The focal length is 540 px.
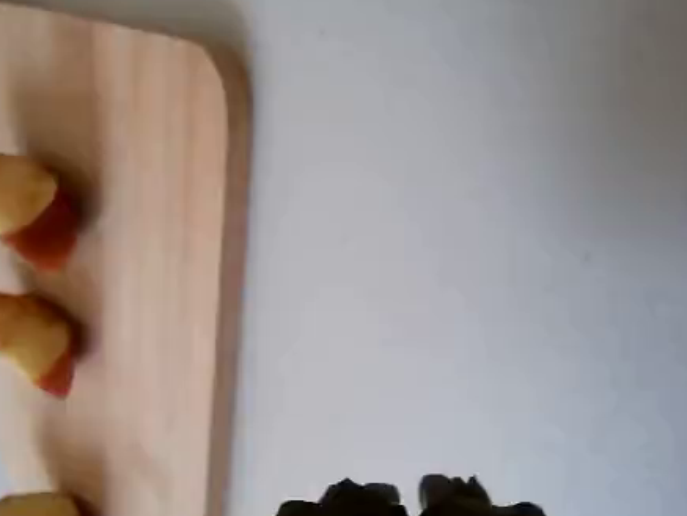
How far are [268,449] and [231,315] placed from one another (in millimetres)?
37

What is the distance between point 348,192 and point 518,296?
1.42 inches

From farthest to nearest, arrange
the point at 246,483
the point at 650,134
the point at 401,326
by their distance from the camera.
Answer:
the point at 246,483 → the point at 401,326 → the point at 650,134

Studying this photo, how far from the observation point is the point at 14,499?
18.3cm

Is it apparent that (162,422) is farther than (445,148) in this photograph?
Yes

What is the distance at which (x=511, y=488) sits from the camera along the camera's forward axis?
0.103 meters

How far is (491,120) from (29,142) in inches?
5.43

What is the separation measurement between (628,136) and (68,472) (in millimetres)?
207

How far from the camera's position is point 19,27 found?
148mm

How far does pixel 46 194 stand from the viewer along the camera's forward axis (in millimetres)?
140

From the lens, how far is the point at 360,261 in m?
0.109

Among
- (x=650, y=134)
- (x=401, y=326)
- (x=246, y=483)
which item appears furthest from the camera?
(x=246, y=483)

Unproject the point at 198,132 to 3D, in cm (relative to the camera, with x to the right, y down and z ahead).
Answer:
(-3.1, -2.7, 11.7)

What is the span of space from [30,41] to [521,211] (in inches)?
5.47

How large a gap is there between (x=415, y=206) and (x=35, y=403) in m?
0.175

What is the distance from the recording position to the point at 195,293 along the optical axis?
5.10 inches

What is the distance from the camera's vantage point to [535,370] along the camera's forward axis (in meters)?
0.095

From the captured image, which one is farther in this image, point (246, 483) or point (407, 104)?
point (246, 483)

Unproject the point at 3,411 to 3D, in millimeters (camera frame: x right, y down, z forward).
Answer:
(-146, 66, 220)

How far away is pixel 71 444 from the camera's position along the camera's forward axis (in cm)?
18.7

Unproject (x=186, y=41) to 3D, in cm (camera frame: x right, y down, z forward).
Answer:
(-3.3, -4.5, 11.2)

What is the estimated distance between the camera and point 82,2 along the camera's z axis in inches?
5.55
